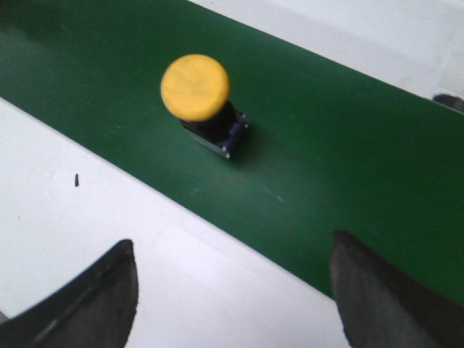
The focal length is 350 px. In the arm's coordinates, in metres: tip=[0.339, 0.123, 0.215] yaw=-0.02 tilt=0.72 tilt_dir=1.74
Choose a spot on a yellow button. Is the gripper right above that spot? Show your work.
Yellow button: at (196, 85)
Going straight down, the gripper lands at: (275, 281)
Gap right in the image: about -0.023 m
Gap up in the image: about 0.090 m
Image right, in the arm's axes = (cos(yaw), sin(yaw)) = (cos(-0.02), sin(-0.02)) = (1.000, -0.020)
Image up, in the arm's axes = (-sin(yaw), cos(yaw)) = (0.020, 1.000)
Move = gap right * image right + gap up * image up = -0.023 * (1.000, -0.020) + 0.090 * (0.020, 1.000) = (-0.021, 0.090) m
New position = tip + move = (0.339, 0.123) + (-0.021, 0.090) = (0.318, 0.213) m
Distance to move = sqrt((-0.021)^2 + 0.090^2) = 0.092 m
Lined up (within 0.02 m)? 0.092 >= 0.02, so no
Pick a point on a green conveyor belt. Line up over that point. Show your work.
Green conveyor belt: at (342, 150)
Going straight down, the gripper lands at: (275, 281)
Gap right in the image: about 0.056 m
Gap up in the image: about 0.080 m
Image right, in the arm's axes = (cos(yaw), sin(yaw)) = (cos(-0.02), sin(-0.02)) = (1.000, -0.020)
Image up, in the arm's axes = (-sin(yaw), cos(yaw)) = (0.020, 1.000)
Move = gap right * image right + gap up * image up = 0.056 * (1.000, -0.020) + 0.080 * (0.020, 1.000) = (0.058, 0.079) m
New position = tip + move = (0.339, 0.123) + (0.058, 0.079) = (0.397, 0.202) m
Distance to move = sqrt(0.058^2 + 0.079^2) = 0.098 m
Lined up already (within 0.02 m)? 0.098 >= 0.02, so no
